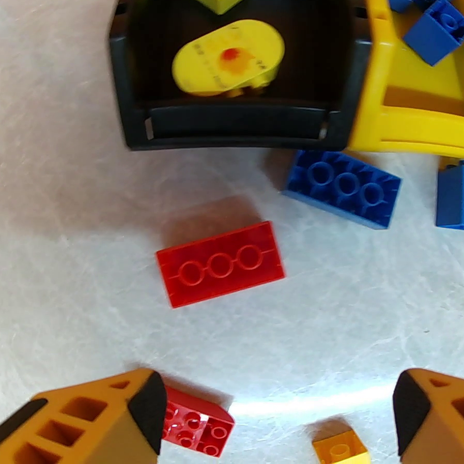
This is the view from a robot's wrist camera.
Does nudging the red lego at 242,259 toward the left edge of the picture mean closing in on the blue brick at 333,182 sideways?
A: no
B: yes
A
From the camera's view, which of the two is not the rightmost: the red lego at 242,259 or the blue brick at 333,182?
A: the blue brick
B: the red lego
B
